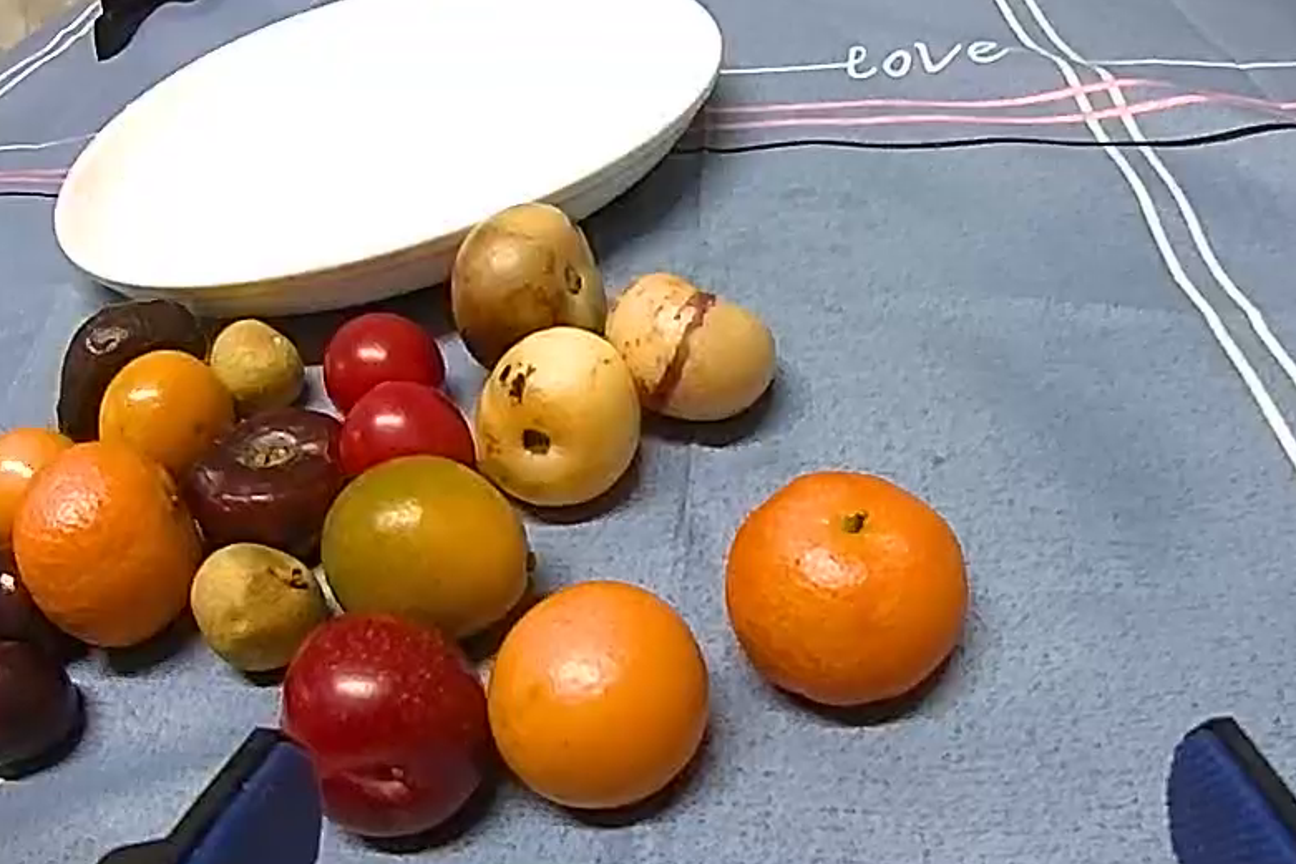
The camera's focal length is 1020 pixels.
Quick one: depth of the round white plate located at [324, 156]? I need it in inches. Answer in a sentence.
The z-distance from the camera to the round white plate located at [324, 156] is 14.5 in.
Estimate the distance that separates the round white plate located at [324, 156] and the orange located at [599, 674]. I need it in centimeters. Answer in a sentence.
The direct distance between the round white plate located at [324, 156] and the orange located at [599, 674] works out to 29.5 cm.
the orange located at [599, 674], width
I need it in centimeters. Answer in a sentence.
The orange located at [599, 674] measures 3.6 cm across.
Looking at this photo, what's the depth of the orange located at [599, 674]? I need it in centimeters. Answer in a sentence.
In camera coordinates, the orange located at [599, 674] has a depth of 15.7 cm.
